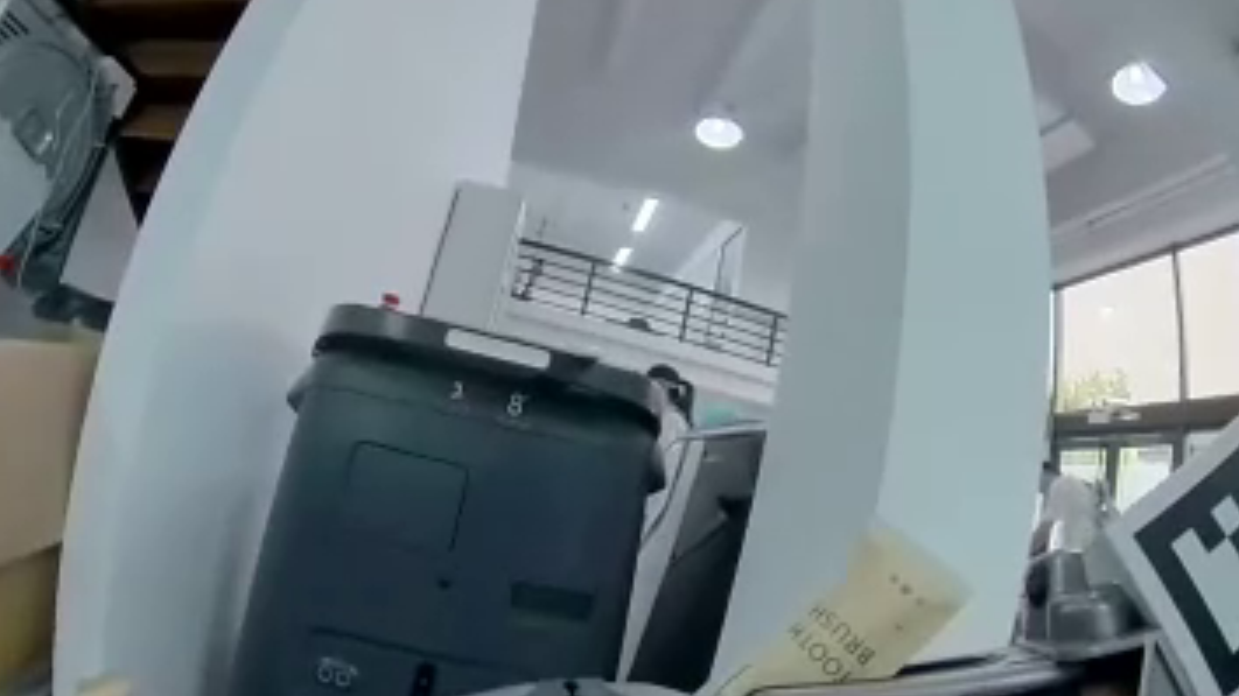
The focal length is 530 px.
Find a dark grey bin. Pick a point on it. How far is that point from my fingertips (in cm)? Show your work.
Where the fingertips would meet: pixel (599, 663), depth ≈ 11.0 cm
Dark grey bin: pixel (453, 529), depth ≈ 66.8 cm
Forward = object depth - fingertip depth = 66.8 - 11.0 = 55.8 cm
Right of the fingertips ≈ -15.0 cm
Down from the fingertips ≈ 8.8 cm
Straight-line distance = √(forward² + right² + down²) = √(55.8² + (-15.0)² + 8.8²) = 58.4 cm
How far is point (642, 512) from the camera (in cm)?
78.0
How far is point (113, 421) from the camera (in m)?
0.550
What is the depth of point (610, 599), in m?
0.723
